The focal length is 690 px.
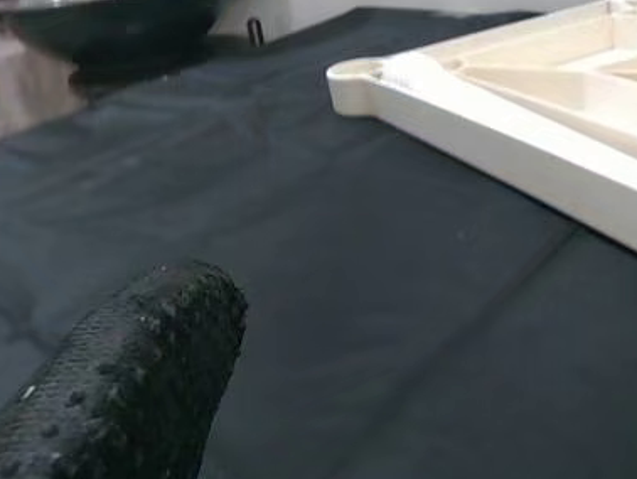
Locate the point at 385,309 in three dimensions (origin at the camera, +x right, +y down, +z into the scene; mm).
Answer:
(32, 33, 326)

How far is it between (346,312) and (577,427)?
124 millimetres

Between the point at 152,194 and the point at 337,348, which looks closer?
the point at 337,348

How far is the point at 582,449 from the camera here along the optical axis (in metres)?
0.233

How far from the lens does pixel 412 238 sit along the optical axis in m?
0.381

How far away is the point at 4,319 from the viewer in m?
0.379

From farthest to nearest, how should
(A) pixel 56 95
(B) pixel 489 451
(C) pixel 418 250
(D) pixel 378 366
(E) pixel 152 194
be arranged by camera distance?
(A) pixel 56 95, (E) pixel 152 194, (C) pixel 418 250, (D) pixel 378 366, (B) pixel 489 451

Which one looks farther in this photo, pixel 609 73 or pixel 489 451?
pixel 609 73

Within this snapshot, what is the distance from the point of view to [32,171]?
579 mm

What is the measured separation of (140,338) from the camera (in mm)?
77

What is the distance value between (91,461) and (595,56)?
2.136 ft

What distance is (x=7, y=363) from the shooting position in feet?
1.130

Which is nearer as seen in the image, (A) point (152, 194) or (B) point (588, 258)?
(B) point (588, 258)

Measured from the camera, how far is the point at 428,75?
1.748 feet

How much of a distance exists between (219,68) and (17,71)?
1.567 feet

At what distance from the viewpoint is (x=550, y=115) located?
1.499 ft

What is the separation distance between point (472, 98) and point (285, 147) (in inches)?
5.83

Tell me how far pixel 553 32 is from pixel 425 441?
48.7 cm

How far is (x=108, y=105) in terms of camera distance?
71.8cm

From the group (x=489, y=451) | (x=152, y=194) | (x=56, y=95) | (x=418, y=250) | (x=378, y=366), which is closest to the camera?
(x=489, y=451)

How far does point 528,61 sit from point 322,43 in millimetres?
290

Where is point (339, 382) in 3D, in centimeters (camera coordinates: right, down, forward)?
(0.9, 5.9, 28.8)

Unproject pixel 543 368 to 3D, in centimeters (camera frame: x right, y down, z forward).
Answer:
(9.2, 5.3, 27.2)
